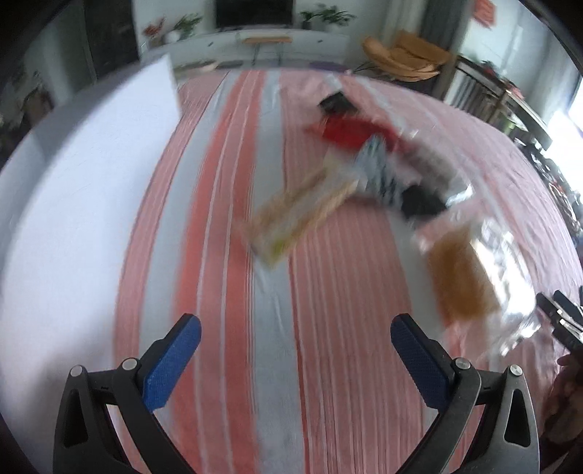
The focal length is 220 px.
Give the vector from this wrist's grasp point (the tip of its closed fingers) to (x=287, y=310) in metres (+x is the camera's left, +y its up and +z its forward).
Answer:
(0.004, -0.004, 0.013)

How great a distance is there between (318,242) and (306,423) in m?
0.128

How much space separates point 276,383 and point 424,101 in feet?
1.870

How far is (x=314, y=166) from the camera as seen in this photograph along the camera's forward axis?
0.685ft

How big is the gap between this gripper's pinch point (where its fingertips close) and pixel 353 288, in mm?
49

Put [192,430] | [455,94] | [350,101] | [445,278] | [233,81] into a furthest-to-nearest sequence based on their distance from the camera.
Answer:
1. [455,94]
2. [233,81]
3. [350,101]
4. [445,278]
5. [192,430]

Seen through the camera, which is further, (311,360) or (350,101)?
(350,101)

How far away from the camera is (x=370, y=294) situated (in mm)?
153

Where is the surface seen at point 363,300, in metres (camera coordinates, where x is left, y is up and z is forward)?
(-0.049, -0.035, 0.150)

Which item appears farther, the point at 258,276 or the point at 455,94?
the point at 455,94

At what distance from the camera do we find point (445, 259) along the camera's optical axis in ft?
0.488

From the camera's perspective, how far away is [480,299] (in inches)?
4.06

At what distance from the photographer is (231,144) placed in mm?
218

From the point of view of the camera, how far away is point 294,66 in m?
1.655

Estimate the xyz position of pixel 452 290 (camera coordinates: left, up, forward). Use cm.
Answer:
(-12.0, -3.0, 13.9)

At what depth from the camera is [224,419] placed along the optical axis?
0.104 metres

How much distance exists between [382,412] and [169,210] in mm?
227

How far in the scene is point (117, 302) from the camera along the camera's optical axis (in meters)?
0.128

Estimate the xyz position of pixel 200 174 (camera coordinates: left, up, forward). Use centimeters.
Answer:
(9.0, 7.4, 19.5)

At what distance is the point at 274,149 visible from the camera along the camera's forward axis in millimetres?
217

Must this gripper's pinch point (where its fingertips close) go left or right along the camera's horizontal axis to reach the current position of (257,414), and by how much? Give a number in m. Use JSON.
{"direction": "left", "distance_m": 0.022}

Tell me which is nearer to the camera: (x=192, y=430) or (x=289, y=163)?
(x=192, y=430)

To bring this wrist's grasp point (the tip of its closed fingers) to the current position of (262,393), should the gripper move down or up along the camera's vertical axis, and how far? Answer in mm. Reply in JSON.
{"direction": "down", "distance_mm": 51}

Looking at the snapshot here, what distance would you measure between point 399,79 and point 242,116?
5.940 feet

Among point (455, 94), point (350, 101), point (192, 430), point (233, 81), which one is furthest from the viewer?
point (455, 94)

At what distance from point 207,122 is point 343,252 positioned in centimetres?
23.6

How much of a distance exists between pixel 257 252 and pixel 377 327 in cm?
10.0
